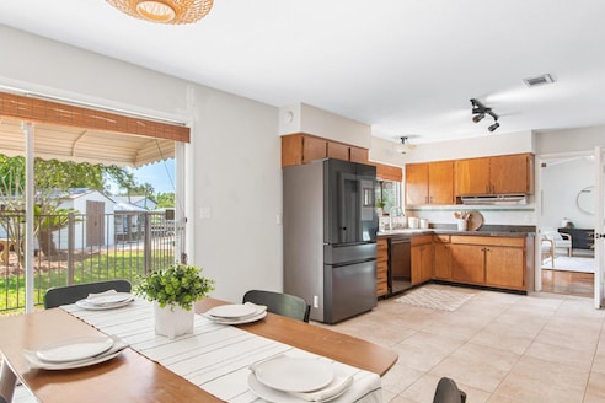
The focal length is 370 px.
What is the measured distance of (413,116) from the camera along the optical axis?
4712 mm

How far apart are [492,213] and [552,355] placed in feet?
10.9

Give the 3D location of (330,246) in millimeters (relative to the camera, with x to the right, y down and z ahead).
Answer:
(289, 468, 3887)

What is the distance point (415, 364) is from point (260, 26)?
2694 mm

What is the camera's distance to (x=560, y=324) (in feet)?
12.5

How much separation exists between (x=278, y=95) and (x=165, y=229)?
1743 mm

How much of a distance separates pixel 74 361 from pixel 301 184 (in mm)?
3134

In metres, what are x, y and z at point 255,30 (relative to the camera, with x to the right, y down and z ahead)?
(-0.32, -1.15, 2.52)

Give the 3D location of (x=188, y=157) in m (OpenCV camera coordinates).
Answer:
(-1.05, -0.40, 3.45)

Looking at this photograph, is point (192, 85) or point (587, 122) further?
point (587, 122)

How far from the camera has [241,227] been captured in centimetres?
387

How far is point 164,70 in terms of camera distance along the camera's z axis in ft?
10.5

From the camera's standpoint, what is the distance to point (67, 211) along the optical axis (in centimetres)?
288

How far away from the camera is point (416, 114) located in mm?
4653

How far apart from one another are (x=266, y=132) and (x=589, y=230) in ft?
28.8

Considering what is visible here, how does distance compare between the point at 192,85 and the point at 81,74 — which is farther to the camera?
the point at 192,85

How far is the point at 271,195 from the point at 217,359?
3063mm

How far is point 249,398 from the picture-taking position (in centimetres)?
96

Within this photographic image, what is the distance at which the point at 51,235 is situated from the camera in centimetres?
278

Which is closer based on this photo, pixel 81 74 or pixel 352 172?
pixel 81 74

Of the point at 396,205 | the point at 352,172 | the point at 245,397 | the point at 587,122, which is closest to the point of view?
the point at 245,397

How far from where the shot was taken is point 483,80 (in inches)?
136

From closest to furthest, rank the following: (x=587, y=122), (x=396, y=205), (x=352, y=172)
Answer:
(x=352, y=172) < (x=587, y=122) < (x=396, y=205)
